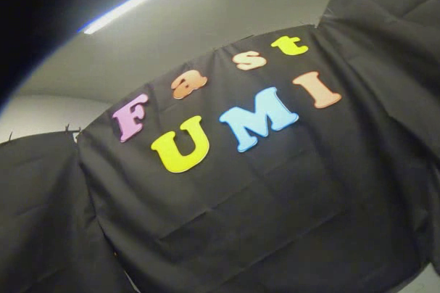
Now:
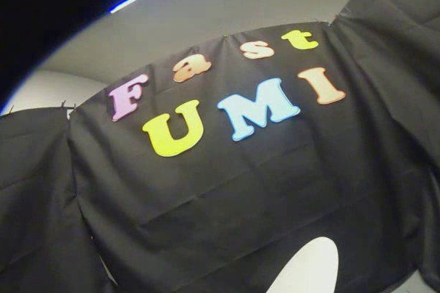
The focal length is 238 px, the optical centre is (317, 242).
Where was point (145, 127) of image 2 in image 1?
[153, 145]
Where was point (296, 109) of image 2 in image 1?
[294, 116]
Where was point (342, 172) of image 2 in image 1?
[347, 173]
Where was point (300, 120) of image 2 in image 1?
[300, 126]
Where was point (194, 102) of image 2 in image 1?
[197, 118]
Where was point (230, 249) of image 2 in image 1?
[247, 254]
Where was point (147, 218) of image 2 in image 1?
[166, 232]
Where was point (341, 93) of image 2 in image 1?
[336, 96]
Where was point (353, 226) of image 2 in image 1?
[363, 224]
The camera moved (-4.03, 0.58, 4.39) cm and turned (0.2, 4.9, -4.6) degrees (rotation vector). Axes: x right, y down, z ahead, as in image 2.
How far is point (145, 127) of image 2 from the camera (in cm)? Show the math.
Same point in image 1: (153, 145)
Lens distortion: too large to triangulate
Estimated depth ≈ 86.3 cm
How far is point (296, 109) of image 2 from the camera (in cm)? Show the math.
Same point in image 1: (294, 116)
Lens distortion: too large to triangulate
Estimated depth ≈ 99.8 cm
